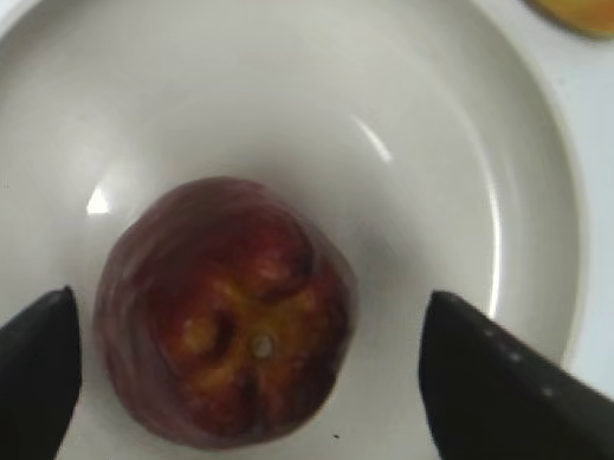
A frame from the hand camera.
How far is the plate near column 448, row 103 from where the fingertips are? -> My estimate: 13.7 centimeters.
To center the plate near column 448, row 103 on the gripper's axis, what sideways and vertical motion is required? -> You'd move 7.5 centimeters right and 2.4 centimeters up.
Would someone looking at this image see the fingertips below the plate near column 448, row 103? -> Yes.
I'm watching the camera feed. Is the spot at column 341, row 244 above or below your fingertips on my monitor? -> In the 2D image, the spot at column 341, row 244 is above the fingertips.
